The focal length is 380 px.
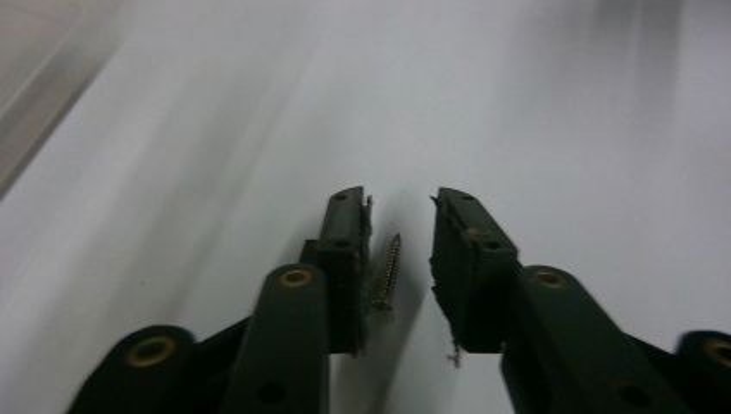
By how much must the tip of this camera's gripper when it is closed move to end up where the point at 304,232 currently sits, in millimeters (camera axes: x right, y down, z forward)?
(-29, 0, 7)

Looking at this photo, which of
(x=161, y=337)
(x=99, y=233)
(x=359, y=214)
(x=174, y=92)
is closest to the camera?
(x=161, y=337)

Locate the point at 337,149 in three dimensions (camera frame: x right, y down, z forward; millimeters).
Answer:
(-10, -21, 132)

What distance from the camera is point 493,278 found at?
74mm

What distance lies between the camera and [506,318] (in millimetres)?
76

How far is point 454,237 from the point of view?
0.08 meters

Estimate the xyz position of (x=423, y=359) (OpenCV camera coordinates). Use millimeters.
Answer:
(17, 45, 111)

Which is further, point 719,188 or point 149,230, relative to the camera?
point 719,188

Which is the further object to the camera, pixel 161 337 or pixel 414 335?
pixel 414 335

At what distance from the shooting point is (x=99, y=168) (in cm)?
12.0

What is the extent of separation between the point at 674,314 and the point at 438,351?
8.3 cm

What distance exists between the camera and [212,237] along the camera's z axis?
0.383ft

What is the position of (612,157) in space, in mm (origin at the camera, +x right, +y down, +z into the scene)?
(96, -19, 144)

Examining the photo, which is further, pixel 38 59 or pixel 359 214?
pixel 38 59

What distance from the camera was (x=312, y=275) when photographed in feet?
0.24

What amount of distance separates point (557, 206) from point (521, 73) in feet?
0.19

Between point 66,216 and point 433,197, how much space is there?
11.6cm

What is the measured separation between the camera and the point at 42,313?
0.340 feet

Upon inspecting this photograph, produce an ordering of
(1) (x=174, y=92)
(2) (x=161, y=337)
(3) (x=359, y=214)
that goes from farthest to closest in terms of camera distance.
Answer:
(1) (x=174, y=92)
(3) (x=359, y=214)
(2) (x=161, y=337)

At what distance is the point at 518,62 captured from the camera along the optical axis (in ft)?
0.51

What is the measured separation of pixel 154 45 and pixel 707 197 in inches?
8.54

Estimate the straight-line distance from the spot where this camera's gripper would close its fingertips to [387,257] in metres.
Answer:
0.01

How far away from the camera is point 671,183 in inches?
5.60

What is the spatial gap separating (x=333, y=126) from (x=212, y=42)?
0.06 meters

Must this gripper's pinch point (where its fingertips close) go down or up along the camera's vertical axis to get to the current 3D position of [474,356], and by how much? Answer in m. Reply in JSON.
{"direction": "down", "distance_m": 0.038}

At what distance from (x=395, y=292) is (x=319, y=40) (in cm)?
10.2

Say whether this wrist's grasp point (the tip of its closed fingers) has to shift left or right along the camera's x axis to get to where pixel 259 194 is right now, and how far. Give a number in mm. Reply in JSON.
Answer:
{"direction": "left", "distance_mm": 45}
